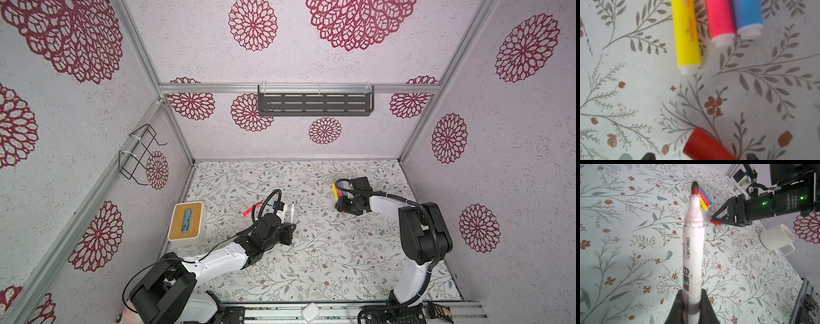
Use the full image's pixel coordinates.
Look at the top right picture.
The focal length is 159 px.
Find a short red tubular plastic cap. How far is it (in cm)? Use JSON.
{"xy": [714, 157], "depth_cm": 9.9}
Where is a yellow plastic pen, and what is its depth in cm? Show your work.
Position in the image: (686, 7)
Opposite edges: (672, 4), (693, 2)
Span in pixels = √((693 - 672)² + (4 - 2)²) = 21 px
Actual span ≈ 1.4 cm
Distance = focal length · actual span / span in pixels = 159 · 1.4 / 21 = 10.6 cm
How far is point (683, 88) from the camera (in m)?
0.117
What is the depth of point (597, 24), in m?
0.141
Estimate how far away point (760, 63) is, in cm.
10.1
